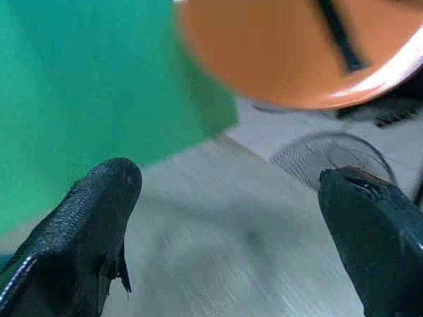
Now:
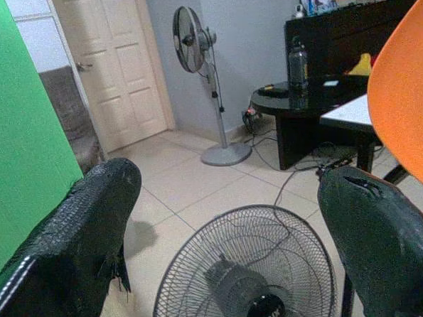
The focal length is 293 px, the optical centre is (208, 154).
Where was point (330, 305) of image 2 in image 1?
hidden
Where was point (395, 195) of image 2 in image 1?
on the gripper
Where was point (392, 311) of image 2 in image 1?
on the gripper
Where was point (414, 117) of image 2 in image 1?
out of view
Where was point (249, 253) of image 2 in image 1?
hidden
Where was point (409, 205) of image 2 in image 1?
on the gripper
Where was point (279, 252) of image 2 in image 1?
hidden
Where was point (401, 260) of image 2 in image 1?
on the gripper
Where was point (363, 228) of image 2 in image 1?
on the gripper
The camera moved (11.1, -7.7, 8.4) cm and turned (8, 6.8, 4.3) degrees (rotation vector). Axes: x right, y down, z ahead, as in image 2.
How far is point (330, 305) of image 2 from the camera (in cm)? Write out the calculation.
Match in image 1: hidden, so can't triangulate
Estimated depth ≈ 66.3 cm
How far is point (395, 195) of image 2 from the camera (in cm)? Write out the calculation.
Match in image 1: it moves with the camera, so can't triangulate
Estimated depth ≈ 7.1 cm
